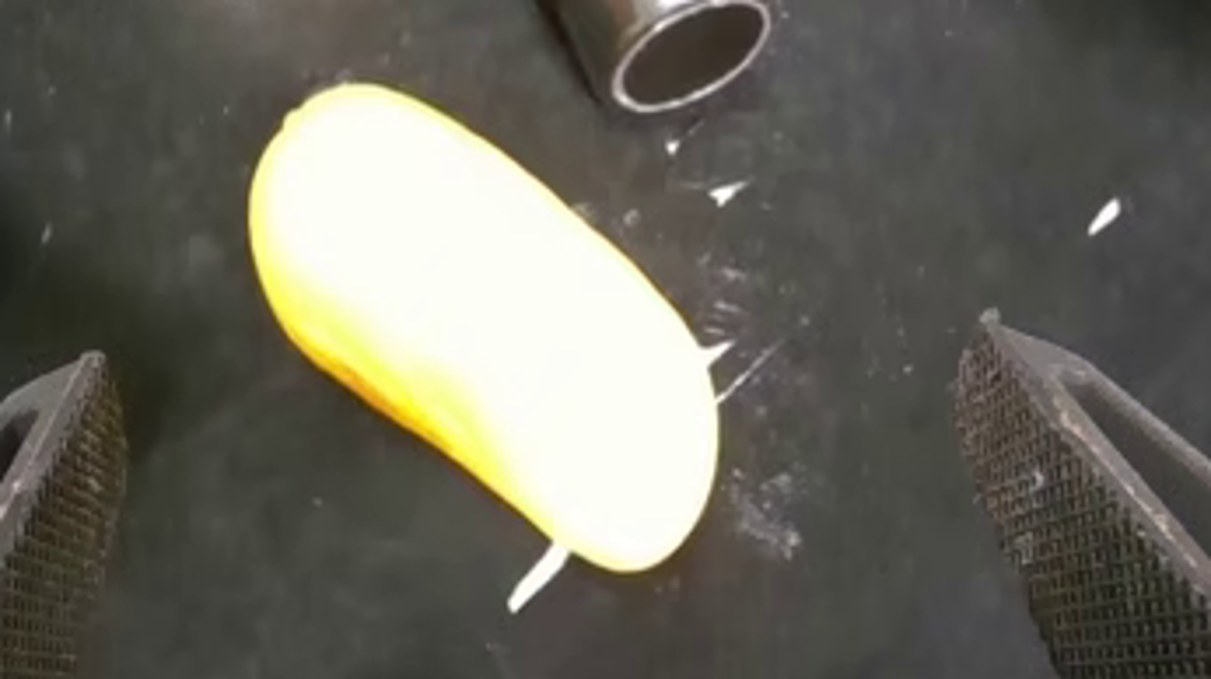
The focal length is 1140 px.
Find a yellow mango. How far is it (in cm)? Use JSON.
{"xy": [456, 299], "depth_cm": 22.2}
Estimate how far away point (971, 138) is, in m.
0.329
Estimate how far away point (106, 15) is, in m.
0.262
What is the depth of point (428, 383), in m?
0.225
